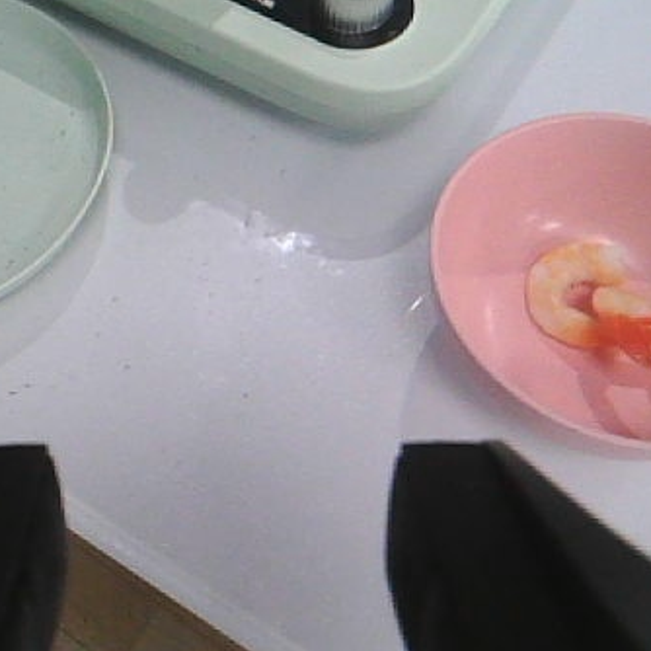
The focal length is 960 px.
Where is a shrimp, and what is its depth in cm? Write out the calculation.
Location: (562, 283)
Opposite edges: (575, 242), (575, 345)
Apparent size = 345 − 242 = 103 px
Actual size ≈ 4.2 cm
Distance from the camera = focal length × actual size ÷ apparent size = 960 × 4.2 ÷ 103 = 39.1 cm
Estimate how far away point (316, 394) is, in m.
0.375
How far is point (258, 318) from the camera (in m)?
0.392
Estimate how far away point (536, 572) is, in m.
0.088
